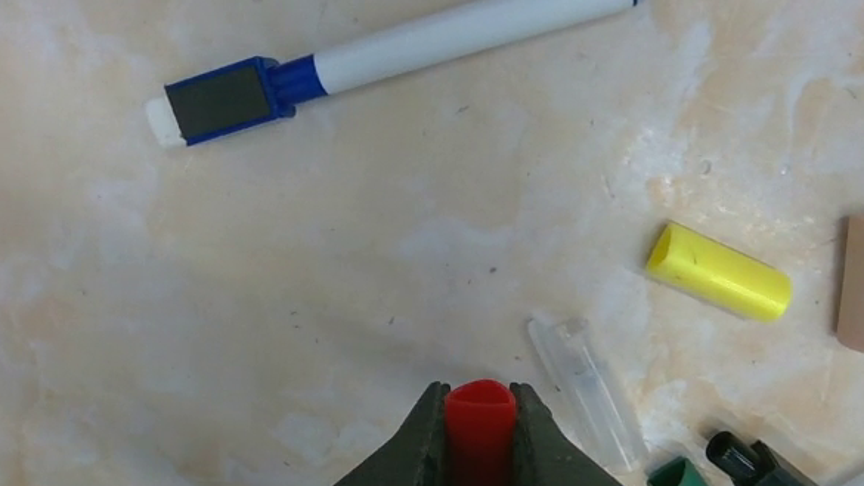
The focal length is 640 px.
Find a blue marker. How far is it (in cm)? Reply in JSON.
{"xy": [251, 93], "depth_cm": 13.3}
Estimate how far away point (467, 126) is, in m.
0.144
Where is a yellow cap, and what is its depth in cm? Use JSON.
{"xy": [717, 274], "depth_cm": 14.0}
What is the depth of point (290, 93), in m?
0.136
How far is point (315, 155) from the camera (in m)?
0.149
